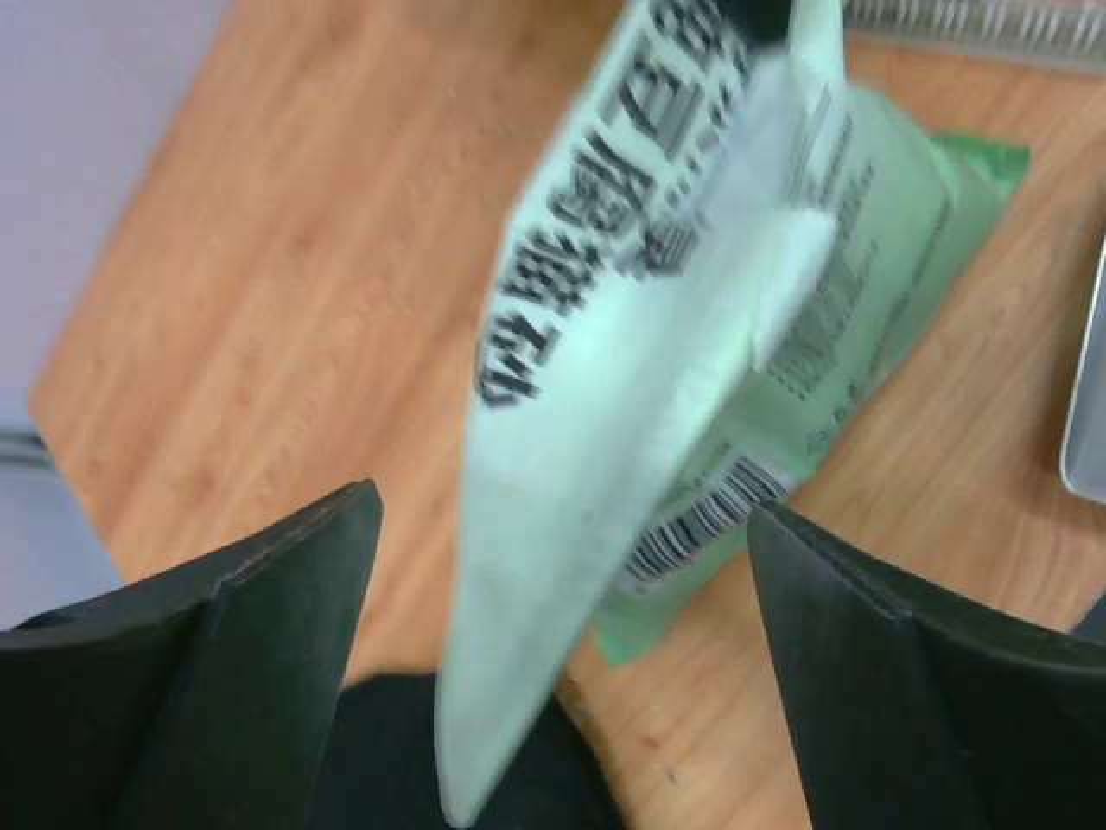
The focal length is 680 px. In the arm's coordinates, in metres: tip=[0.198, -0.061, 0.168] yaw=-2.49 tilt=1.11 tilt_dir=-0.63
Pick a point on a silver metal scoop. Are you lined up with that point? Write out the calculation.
Silver metal scoop: at (1077, 453)
Spot straight below the gripper: (603, 508)
Offset right in the picture: about 0.111 m
Offset up in the picture: about 0.022 m
Picture right, in the arm's axes = (cos(yaw), sin(yaw)) = (cos(-2.49), sin(-2.49)) = (-0.795, -0.606)
Picture up, in the arm's axes = (-sin(yaw), cos(yaw)) = (0.606, -0.795)
Move = offset right * picture right + offset up * picture up = 0.111 * (-0.795, -0.606) + 0.022 * (0.606, -0.795) = (-0.075, -0.085) m
New position = tip + move = (0.198, -0.061) + (-0.075, -0.085) = (0.123, -0.146) m
Length of the move = sqrt((-0.075)^2 + (-0.085)^2) = 0.113 m
Lined up (within 0.02 m)? 0.113 >= 0.02, so no
